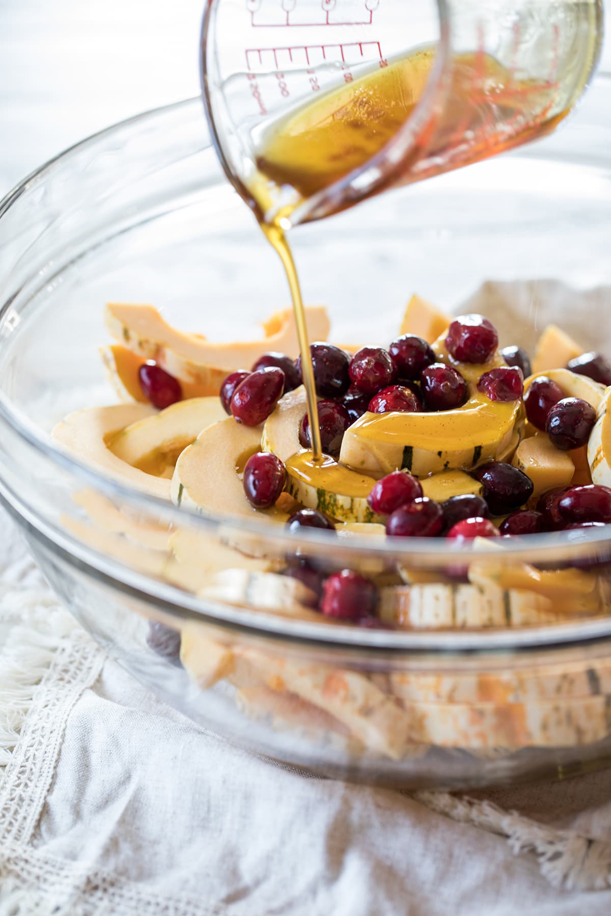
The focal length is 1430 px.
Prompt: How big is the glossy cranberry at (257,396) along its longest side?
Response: 0.019 metres.

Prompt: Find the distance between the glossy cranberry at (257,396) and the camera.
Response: 0.406 metres.

